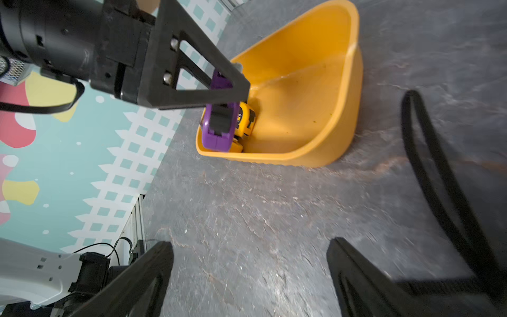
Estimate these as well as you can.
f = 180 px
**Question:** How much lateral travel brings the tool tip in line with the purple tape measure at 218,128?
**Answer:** left by 3.1 centimetres

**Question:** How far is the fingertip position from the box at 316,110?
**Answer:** about 19.1 centimetres

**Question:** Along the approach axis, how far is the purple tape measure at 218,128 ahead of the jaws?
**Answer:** about 10.0 centimetres

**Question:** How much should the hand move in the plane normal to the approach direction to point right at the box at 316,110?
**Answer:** right by 8.5 centimetres, up by 3.2 centimetres

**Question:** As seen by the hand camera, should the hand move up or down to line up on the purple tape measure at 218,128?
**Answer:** up

